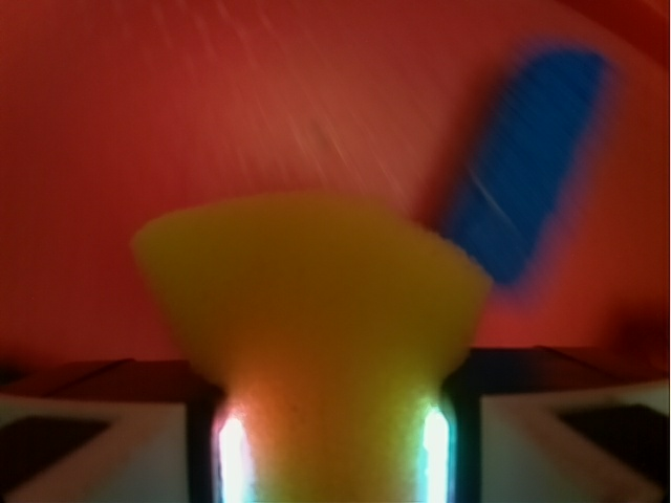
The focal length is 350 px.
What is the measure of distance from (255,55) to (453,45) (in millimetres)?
66

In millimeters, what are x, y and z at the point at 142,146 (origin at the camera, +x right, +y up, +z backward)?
(-58, 36, -111)

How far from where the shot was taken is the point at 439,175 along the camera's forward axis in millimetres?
118

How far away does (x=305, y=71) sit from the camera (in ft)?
0.364

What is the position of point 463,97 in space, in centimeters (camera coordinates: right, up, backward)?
(4.9, 5.4, -11.5)

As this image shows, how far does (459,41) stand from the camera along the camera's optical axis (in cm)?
11.2

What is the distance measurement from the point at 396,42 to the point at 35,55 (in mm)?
121

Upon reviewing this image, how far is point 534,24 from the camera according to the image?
0.112 metres

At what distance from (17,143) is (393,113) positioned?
0.127m

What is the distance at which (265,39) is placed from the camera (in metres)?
0.108

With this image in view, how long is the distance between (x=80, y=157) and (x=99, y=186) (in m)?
0.011

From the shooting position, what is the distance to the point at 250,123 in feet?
0.369

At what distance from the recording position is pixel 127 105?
10.9cm

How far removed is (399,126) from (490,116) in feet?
0.105

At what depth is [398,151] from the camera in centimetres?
11.6

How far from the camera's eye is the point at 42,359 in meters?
0.118

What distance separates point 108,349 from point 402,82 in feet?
0.454

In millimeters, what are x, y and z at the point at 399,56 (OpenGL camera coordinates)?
(27, 66, -112)
